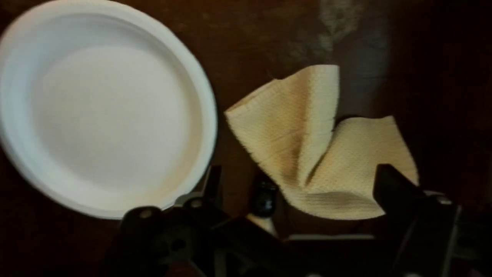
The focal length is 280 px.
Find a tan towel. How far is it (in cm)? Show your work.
Position in the image: (320, 161)
Edges: (275, 80), (376, 203)
Apparent size = sqrt((376 - 275)^2 + (203 - 80)^2) = 159 px
Actual size ≈ 18.5 cm
Distance from the camera = focal length * actual size / apparent size = 280 * 18.5 / 159 = 32.6 cm
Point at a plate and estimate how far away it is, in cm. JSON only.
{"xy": [108, 110], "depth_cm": 35.0}
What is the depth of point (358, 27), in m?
0.33
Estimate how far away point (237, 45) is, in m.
0.33
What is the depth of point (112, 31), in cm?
31.5
